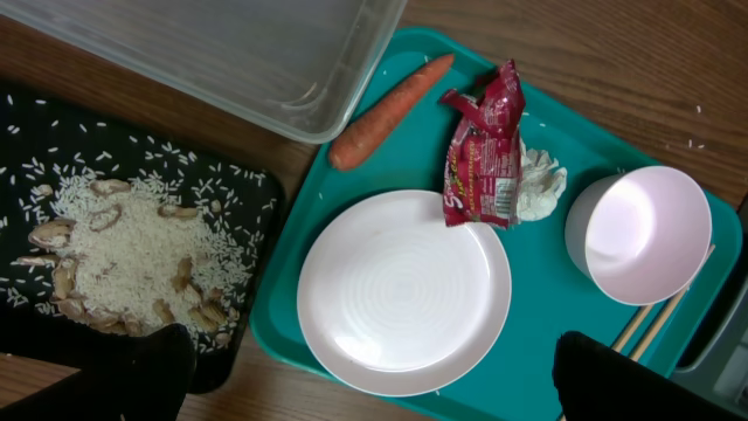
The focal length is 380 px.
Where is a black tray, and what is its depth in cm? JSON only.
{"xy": [34, 129], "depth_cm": 28.4}
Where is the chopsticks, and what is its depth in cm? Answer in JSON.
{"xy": [666, 316], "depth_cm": 38.3}
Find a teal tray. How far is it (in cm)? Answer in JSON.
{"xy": [527, 339], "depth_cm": 37.3}
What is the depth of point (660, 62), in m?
0.35
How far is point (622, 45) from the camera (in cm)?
34.2
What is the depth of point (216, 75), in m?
0.30
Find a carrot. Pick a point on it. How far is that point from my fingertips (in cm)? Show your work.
Where the fingertips would meet: at (370, 346), depth ≈ 9.5 cm
Carrot: at (386, 111), depth ≈ 29.4 cm
Ahead = object depth − fingertip depth = 29.4 − 9.5 = 19.9 cm
Right of the fingertips ≈ 1.0 cm
Down from the fingertips ≈ -11.1 cm
Total distance = √(ahead² + right² + down²) = √(19.9² + 1.0² + (-11.1)²) = 22.8 cm
